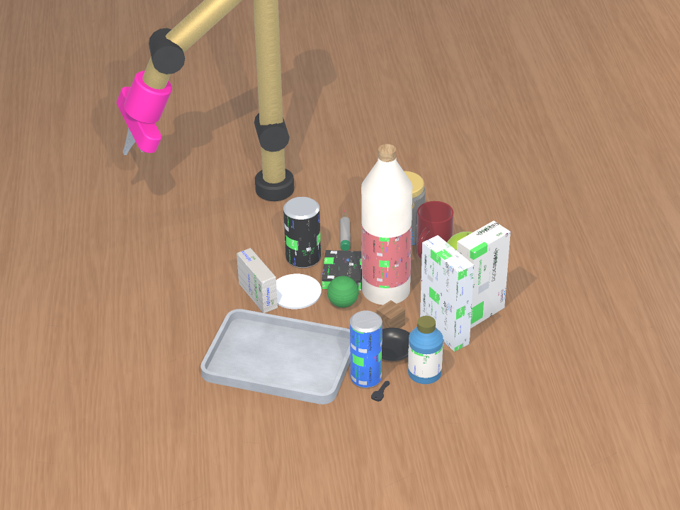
Operator: Camera distance of the bottle at pixel (425, 351)? A rough figure will do. Use a full sentence.
Robot: Along the camera's viewing axis, the bottle at pixel (425, 351) is 8 feet out.
Operator: What depth would a depth sensor at the camera report for the mug at pixel (433, 222)? A rough figure will do. Use a full sentence.
Robot: Measured from the camera, the mug at pixel (433, 222) is 8 feet away.
Operator: Need to know the nearer one: the coaster at pixel (297, 291) or the spot at (505, 13). Use a full sentence.
Robot: Of the coaster at pixel (297, 291) and the spot at (505, 13), the lower depth value goes to the coaster at pixel (297, 291).
Operator: Could you check which is nearer to the camera, the tray at pixel (278, 356) or the spot at (368, 170)? Use a full sentence.
Robot: Between the tray at pixel (278, 356) and the spot at (368, 170), the lens is nearest to the tray at pixel (278, 356).
Operator: How far apart, point to point, are the tray at pixel (278, 356) and the bottle at pixel (425, 351)? A rough figure will do. Use a full sentence.
Robot: A string stretched from the tray at pixel (278, 356) to the bottle at pixel (425, 351) would measure 1 foot.
Operator: Depth of the spot at (166, 358) from the viewer? A rough figure will do. Use a full sentence.
Robot: Measured from the camera, the spot at (166, 358) is 8 feet away.
Operator: At what distance from the camera does the spot at (309, 280) appear? A rough figure will do. Use a full sentence.
Robot: From the look of it, the spot at (309, 280) is 9 feet from the camera.
Operator: I want to know how far the spot at (166, 52) is from the camera. A rough figure will do. Use a full sentence.
Robot: Looking through the camera, the spot at (166, 52) is about 8 feet away.
